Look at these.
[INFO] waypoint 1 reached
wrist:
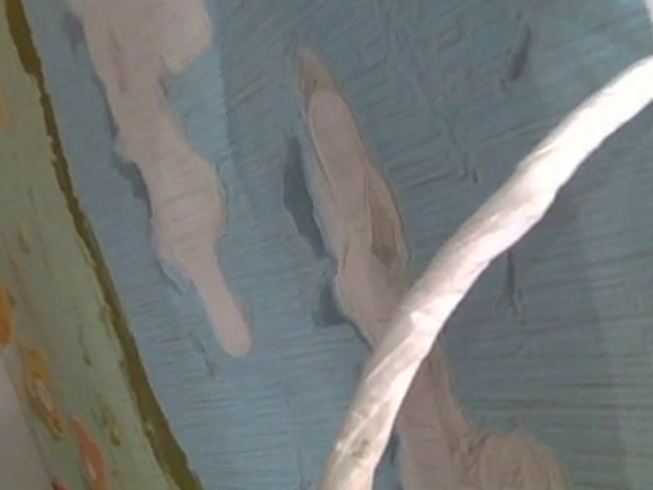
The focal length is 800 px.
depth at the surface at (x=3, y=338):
283 mm
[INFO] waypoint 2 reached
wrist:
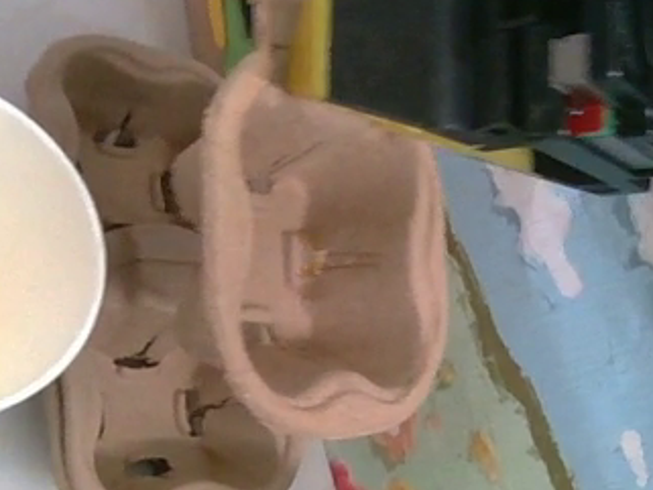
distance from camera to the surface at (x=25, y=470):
319 mm
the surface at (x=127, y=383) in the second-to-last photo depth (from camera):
196 mm
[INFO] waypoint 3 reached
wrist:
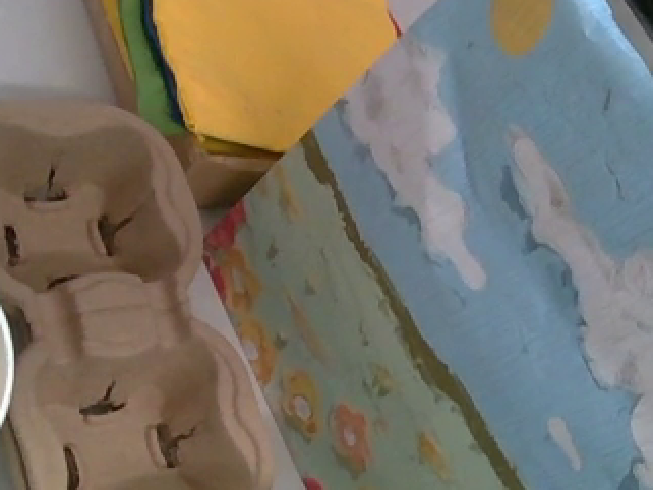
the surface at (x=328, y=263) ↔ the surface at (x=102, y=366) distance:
109 mm
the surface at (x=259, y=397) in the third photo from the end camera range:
152 mm
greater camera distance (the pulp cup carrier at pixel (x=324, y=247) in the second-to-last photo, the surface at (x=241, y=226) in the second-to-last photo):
The pulp cup carrier at pixel (x=324, y=247) in the second-to-last photo
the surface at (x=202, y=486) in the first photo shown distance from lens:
179 mm
